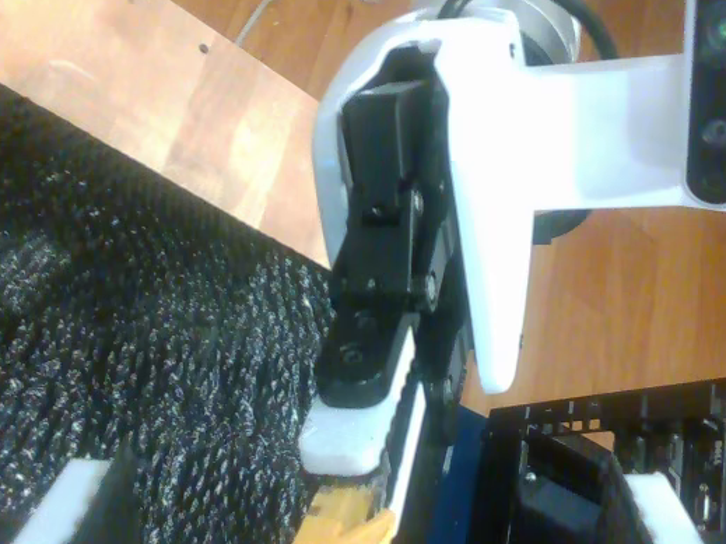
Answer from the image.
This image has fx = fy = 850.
Operator: Checking: how far is point column 607, row 332 from my camera right now?
A) 46.2 cm
B) 96.5 cm
C) 22.1 cm
D) 201.8 cm
Robot: D
Operator: Relative to point column 121, row 155, how far back does point column 504, row 452 sit?
A) 5.6 cm
B) 12.3 cm
C) 8.3 cm
D) 18.2 cm
Robot: D
Operator: How far away does point column 658, row 446 sit from the point where this was shot?
A) 34.2 cm
B) 55.8 cm
C) 21.0 cm
D) 12.9 cm
Robot: B
